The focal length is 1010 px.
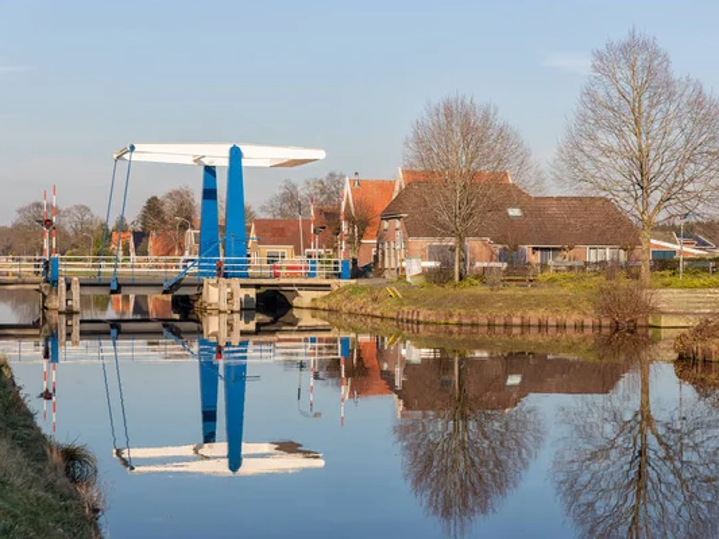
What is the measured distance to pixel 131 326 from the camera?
3216 cm

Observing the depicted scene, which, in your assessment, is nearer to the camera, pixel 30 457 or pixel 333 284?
pixel 30 457

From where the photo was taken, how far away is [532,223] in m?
45.8

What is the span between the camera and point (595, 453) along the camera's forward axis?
12.2 m

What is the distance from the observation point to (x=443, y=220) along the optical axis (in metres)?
36.4

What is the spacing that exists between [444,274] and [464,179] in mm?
3534

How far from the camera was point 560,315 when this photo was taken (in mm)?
28888

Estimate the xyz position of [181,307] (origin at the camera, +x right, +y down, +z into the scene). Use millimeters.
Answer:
(-7314, 1579, 41378)

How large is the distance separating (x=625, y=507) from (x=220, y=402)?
7.80 metres

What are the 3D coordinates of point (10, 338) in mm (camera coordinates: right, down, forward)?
(-9157, 1821, 26440)

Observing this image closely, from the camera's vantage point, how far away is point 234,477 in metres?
10.9

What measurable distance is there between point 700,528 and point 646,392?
799cm

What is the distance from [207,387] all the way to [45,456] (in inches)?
326

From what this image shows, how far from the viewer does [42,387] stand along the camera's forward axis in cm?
1736

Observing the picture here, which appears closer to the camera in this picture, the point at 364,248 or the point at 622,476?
the point at 622,476

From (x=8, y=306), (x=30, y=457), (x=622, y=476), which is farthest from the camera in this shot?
(x=8, y=306)

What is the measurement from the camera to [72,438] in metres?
12.7

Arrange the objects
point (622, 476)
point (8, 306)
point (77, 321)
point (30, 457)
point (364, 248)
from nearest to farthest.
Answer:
point (30, 457) → point (622, 476) → point (77, 321) → point (8, 306) → point (364, 248)

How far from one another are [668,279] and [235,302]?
14532 mm

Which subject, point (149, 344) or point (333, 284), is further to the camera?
point (333, 284)

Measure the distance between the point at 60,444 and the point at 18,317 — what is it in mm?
27123

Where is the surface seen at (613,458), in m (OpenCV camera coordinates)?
(3.01, 2.25, 11.91)

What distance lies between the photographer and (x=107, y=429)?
13.5m
